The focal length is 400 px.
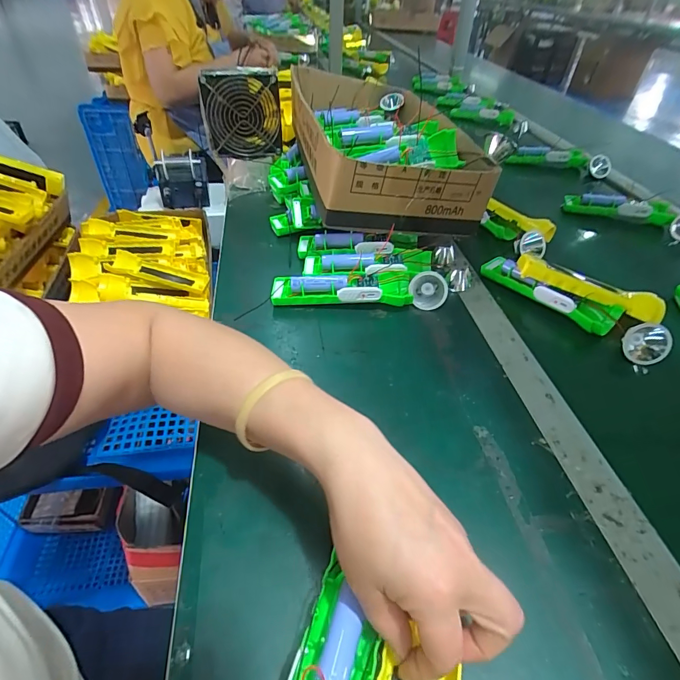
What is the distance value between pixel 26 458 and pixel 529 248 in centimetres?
72.7

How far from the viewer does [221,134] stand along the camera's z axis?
2.199 ft

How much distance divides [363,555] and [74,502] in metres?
1.018

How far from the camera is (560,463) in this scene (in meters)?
0.338

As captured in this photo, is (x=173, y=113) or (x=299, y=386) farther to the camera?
(x=173, y=113)

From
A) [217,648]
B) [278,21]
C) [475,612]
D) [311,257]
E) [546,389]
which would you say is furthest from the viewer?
[278,21]

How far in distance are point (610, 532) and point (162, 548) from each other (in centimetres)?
70.6

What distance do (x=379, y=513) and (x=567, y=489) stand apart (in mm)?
203

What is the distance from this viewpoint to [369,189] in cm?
46.2

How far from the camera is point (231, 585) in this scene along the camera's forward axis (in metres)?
0.263

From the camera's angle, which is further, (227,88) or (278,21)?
(278,21)

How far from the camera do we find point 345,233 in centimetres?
54.7

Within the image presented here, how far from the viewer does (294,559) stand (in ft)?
0.901

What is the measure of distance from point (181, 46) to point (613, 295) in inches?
52.66

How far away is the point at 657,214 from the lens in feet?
2.206

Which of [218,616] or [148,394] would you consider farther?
[148,394]

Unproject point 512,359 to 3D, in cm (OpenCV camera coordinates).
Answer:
(18.5, 2.1, 43.0)

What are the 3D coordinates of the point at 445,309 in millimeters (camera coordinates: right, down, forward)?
(128, -38, 487)

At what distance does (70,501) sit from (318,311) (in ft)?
2.870

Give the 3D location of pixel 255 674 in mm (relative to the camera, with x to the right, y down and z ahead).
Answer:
(-49, 194, 233)

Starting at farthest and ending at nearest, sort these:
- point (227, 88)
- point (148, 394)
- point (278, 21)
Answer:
point (278, 21) > point (227, 88) > point (148, 394)

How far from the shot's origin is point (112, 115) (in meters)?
1.812

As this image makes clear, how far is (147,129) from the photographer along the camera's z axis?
0.993m
